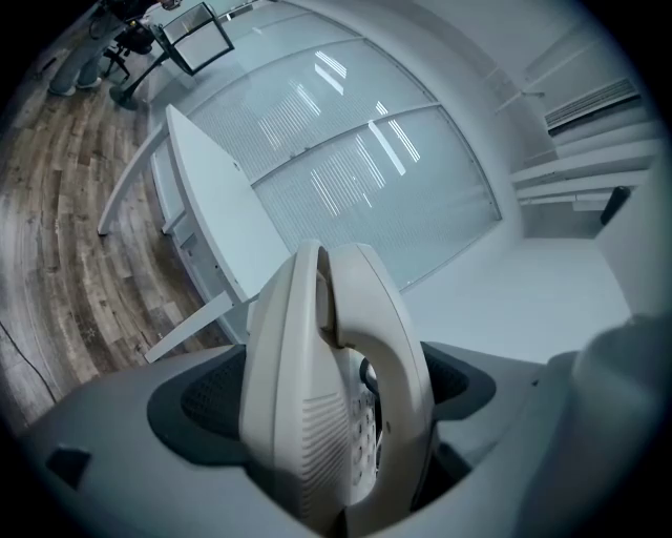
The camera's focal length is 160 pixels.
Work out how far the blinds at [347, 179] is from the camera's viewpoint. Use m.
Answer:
0.924 metres
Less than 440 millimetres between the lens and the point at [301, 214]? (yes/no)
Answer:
no
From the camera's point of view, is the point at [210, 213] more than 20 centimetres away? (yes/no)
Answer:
yes
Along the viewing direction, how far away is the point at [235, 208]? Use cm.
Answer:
53.7 centimetres
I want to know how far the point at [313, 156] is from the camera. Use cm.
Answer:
89.3 centimetres
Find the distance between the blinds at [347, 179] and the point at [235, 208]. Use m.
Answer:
0.686 metres
